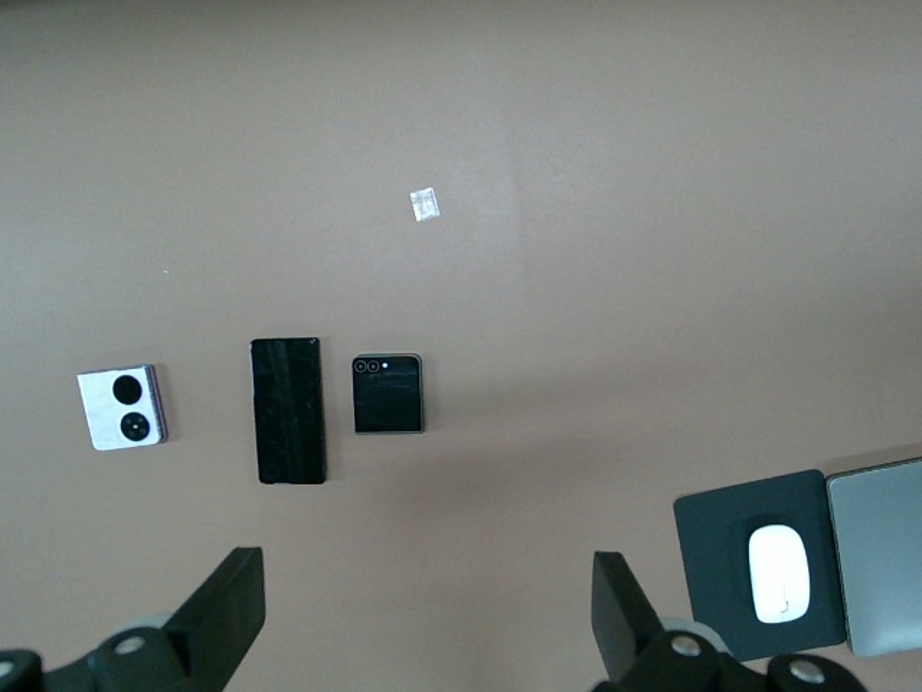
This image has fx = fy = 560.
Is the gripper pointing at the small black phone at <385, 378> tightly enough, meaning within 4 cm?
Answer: No.
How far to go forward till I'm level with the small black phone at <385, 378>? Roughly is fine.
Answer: Approximately 42 cm.
